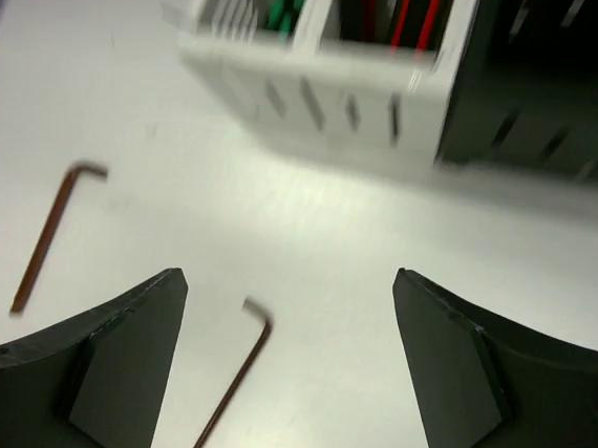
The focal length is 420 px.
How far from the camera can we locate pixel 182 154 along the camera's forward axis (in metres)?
0.42

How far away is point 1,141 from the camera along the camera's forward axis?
48.0 centimetres

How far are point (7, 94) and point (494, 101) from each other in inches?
21.36

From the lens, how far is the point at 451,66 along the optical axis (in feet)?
0.77

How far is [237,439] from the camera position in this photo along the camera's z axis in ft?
1.15

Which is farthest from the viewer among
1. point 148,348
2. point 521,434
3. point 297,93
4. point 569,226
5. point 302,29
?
point 569,226

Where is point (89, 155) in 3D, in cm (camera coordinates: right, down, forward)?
(-23.0, -7.5, 44.4)

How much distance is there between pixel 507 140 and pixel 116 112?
0.39 meters

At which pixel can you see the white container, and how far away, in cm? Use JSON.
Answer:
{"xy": [312, 86], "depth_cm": 27.8}

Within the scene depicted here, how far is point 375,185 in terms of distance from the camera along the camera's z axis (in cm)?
36.4

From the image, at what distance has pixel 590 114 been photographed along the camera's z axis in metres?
0.22

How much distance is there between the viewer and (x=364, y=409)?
0.33 m

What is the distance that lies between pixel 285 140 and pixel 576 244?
0.836 ft

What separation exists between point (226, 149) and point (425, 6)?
0.717 feet

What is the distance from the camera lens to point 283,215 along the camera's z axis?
37.9 cm

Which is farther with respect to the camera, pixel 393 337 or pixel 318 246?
pixel 318 246

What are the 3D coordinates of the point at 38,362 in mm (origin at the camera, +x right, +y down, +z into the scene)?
(-42, 23, 66)

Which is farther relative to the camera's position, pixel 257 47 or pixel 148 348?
pixel 257 47
